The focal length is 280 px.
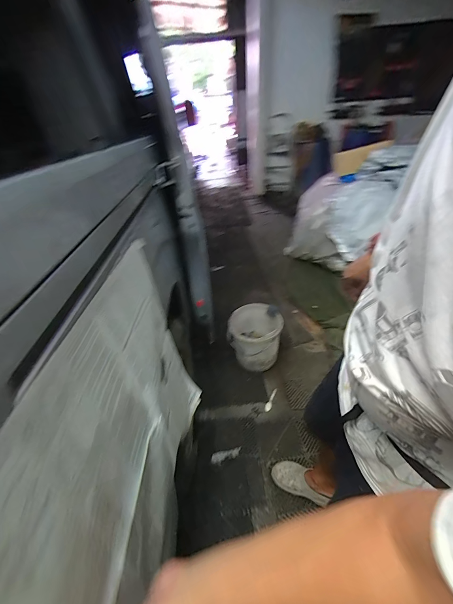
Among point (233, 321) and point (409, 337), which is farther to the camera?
point (233, 321)

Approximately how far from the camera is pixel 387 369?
33.7 cm

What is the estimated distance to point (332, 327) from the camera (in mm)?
1919

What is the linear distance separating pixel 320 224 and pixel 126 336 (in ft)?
7.99

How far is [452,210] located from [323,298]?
6.707 ft

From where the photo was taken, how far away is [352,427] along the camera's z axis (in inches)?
20.15

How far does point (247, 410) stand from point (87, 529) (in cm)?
126.4

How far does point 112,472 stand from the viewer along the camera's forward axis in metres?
0.37

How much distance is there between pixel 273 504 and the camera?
1108 millimetres

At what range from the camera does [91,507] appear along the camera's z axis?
316mm

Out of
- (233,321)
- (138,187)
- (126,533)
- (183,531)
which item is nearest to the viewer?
(126,533)

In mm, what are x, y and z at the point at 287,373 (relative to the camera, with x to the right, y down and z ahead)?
(366, 427, 1682)

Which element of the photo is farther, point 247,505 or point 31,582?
point 247,505

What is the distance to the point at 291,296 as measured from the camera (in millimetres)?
2251

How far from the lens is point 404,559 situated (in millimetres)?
234

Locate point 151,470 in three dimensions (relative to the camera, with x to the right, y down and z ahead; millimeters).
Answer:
(-136, 308, 511)

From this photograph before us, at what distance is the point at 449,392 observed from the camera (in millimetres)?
237

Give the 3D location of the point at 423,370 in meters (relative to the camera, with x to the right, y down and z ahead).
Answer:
(0.208, 0.073, 0.296)

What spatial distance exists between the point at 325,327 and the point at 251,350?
2.284 ft

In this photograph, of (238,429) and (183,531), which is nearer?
(183,531)

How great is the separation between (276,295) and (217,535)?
1617mm

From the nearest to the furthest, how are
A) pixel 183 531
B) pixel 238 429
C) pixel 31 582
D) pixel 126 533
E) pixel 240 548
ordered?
pixel 31 582, pixel 240 548, pixel 126 533, pixel 183 531, pixel 238 429

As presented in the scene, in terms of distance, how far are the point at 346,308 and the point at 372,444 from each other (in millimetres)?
1705
